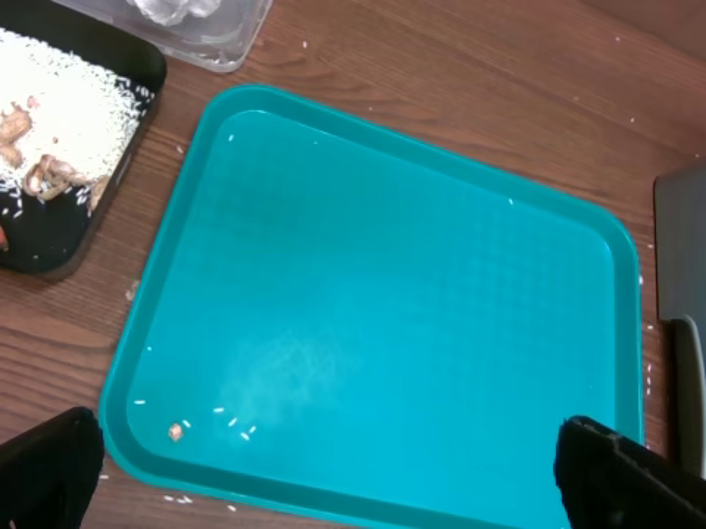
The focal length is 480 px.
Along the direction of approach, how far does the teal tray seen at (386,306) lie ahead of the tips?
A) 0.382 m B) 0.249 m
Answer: B
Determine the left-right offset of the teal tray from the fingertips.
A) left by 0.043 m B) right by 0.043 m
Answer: B
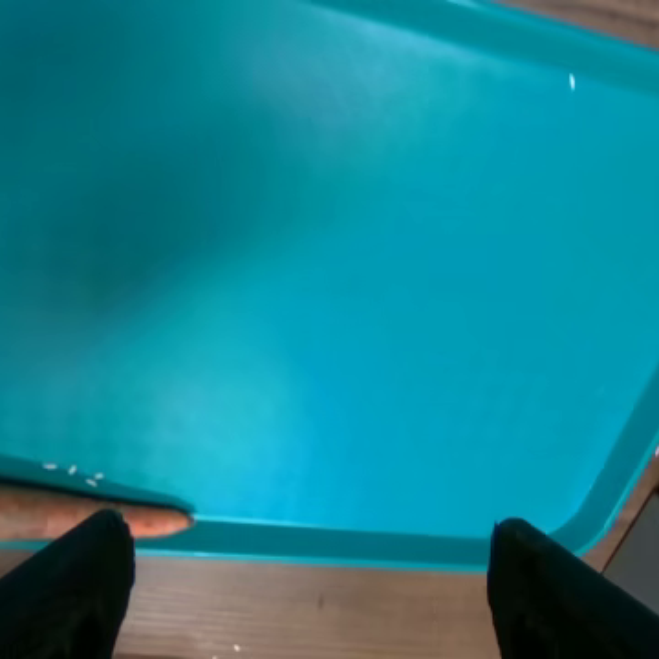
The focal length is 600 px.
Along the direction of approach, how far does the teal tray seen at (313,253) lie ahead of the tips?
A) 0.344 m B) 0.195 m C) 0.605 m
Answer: B
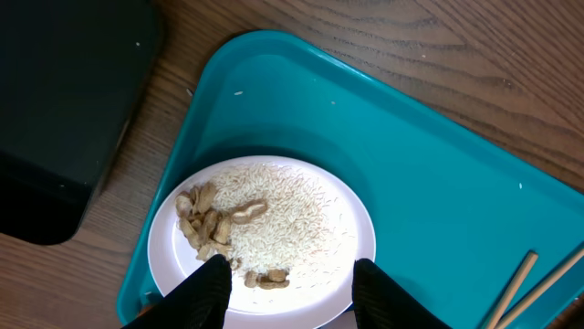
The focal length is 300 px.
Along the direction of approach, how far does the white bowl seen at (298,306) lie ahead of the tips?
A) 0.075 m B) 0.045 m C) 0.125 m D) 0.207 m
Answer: C
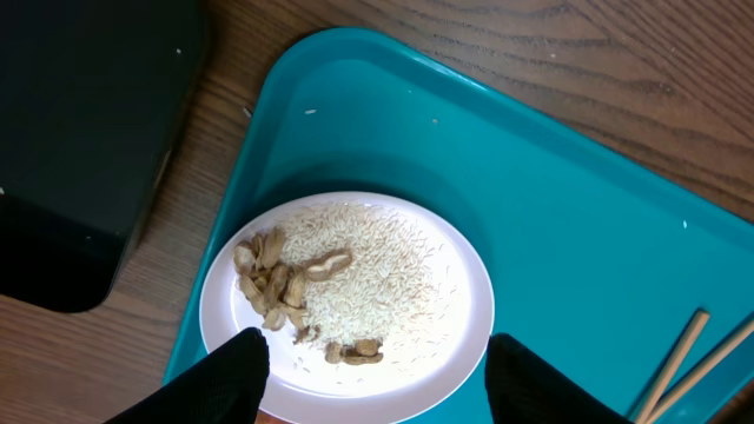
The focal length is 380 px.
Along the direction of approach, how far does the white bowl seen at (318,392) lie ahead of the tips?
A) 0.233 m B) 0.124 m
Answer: B
